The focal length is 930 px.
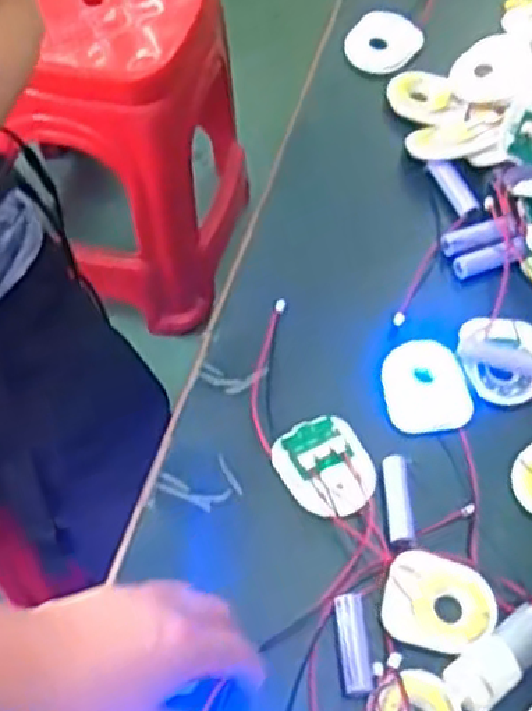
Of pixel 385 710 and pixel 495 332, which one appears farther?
pixel 495 332

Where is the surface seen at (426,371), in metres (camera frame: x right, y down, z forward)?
(0.097, 0.010, 0.569)

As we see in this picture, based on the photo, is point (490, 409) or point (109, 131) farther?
point (109, 131)

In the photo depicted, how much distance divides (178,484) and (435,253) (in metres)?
0.235

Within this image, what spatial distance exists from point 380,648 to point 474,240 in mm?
279

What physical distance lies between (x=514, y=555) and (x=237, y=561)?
153 mm

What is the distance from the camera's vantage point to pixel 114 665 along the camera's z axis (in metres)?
0.377

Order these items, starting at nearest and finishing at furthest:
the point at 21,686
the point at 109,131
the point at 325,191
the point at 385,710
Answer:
the point at 21,686
the point at 385,710
the point at 325,191
the point at 109,131

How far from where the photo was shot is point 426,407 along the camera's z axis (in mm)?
557

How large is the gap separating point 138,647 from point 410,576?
0.176 meters

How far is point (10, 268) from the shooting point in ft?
2.436

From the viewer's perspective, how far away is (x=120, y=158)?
124.4cm

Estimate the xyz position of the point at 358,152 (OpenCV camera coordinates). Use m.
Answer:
(0.065, -0.143, 0.671)

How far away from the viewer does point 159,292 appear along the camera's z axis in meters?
1.446

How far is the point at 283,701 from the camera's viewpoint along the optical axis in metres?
0.462

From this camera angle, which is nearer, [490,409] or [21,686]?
[21,686]

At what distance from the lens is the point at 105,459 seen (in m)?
0.739

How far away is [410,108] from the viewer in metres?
0.685

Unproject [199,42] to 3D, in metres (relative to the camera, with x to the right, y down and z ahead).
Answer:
(-0.086, -0.404, 1.221)

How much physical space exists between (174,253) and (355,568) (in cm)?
94.8

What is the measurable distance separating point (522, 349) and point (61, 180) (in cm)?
123.3

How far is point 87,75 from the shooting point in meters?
1.131

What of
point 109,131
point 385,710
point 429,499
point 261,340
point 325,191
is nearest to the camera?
point 385,710
